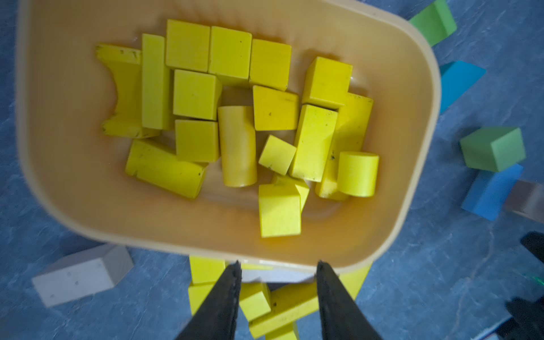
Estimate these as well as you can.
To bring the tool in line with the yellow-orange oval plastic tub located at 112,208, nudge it left.
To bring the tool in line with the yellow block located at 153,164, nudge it left.
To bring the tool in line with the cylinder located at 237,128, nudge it left.
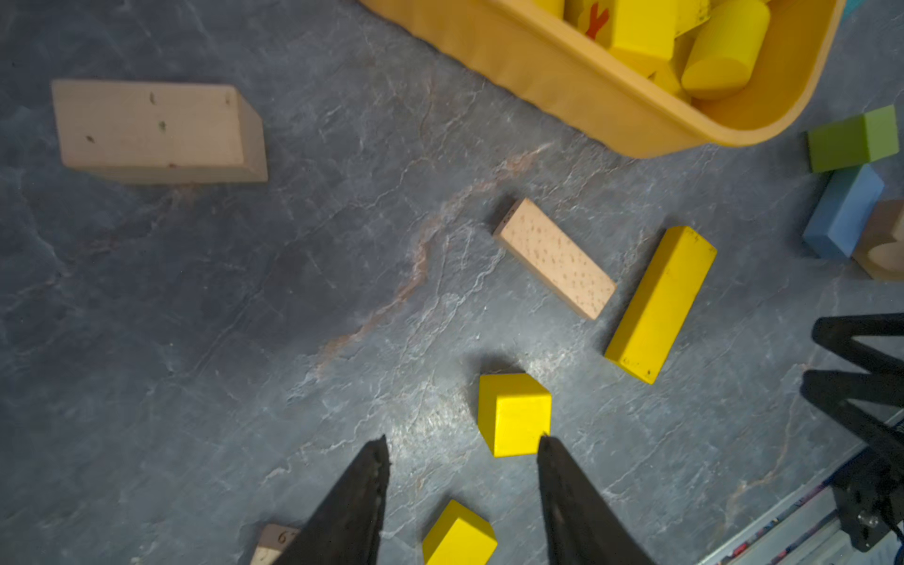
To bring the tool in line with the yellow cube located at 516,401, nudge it right.
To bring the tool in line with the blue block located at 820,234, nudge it right.
